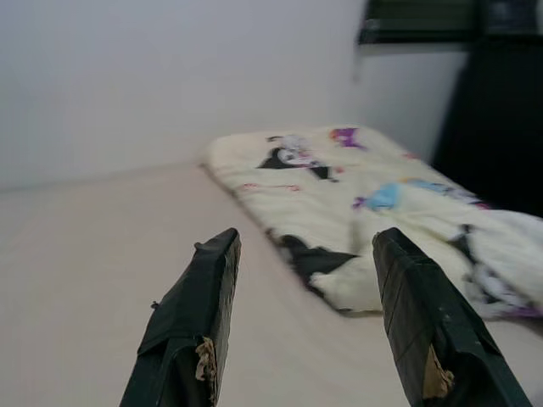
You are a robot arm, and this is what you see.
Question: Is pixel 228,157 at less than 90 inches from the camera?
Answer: Yep.

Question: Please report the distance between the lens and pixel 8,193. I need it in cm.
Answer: 79.9 centimetres.

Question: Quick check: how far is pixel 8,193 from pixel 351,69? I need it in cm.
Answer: 98.9 centimetres.

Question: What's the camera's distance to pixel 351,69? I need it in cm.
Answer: 107.4 centimetres.

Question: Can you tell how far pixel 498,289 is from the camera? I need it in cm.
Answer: 53.2 centimetres.

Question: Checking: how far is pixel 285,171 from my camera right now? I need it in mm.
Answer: 858 millimetres.

